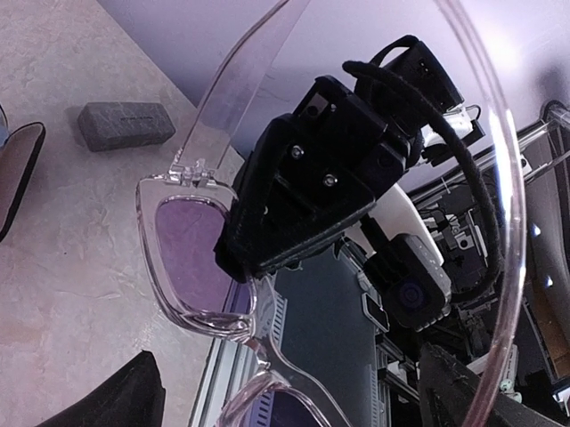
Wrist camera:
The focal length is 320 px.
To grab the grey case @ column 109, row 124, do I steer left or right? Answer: left
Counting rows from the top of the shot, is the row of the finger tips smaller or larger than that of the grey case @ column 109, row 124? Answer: larger
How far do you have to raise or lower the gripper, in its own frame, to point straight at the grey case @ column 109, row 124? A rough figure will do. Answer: up by 3 cm
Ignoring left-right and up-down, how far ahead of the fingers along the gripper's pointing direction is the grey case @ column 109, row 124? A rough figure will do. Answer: 33 cm
